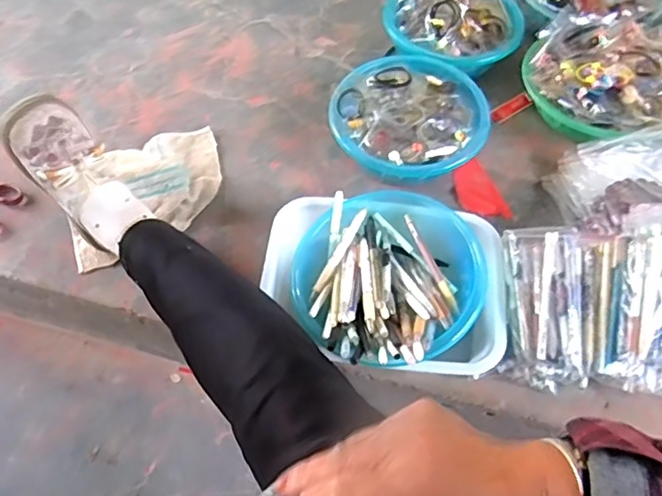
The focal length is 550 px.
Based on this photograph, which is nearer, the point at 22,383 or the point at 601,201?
the point at 601,201

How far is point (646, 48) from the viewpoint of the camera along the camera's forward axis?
2.810ft

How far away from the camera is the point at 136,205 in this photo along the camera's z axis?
68.3 cm

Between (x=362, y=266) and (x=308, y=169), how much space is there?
0.765 ft

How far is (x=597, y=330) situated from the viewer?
62.2cm

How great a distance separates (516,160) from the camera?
86.8cm

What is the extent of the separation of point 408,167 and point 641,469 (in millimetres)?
532

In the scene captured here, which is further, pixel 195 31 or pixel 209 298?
pixel 195 31

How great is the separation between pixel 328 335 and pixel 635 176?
48.0 centimetres

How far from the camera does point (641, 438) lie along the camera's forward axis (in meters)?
0.309

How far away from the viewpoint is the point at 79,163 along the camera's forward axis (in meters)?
0.635

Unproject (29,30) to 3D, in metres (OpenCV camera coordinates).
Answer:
(-0.547, -0.395, 0.986)

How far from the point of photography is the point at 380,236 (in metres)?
0.715

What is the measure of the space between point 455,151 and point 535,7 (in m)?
0.381

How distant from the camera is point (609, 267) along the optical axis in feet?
2.081

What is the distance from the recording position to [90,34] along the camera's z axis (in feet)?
3.234

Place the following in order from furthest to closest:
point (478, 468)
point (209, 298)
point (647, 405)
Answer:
point (647, 405) > point (209, 298) > point (478, 468)

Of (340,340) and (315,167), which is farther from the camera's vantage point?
(315,167)

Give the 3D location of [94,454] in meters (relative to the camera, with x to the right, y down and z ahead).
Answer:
(-0.346, 0.302, 0.797)

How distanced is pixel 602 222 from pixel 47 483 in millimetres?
840

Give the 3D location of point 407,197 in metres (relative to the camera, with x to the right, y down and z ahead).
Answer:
(0.097, -0.065, 0.712)

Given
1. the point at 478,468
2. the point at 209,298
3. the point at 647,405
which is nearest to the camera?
the point at 478,468

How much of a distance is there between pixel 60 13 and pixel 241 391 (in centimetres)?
85.4
